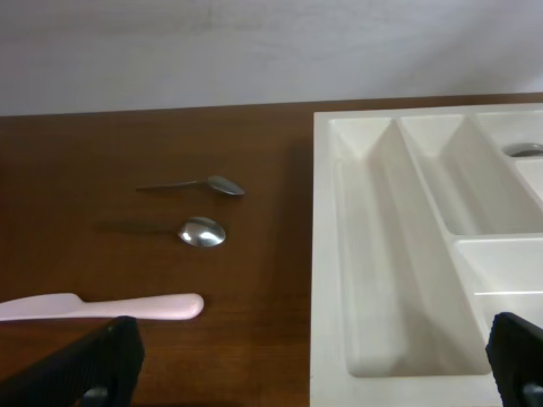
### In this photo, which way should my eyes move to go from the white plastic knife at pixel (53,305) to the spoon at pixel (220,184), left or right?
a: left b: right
b: right

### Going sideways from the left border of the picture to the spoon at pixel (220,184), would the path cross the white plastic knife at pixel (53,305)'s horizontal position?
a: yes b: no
a: yes

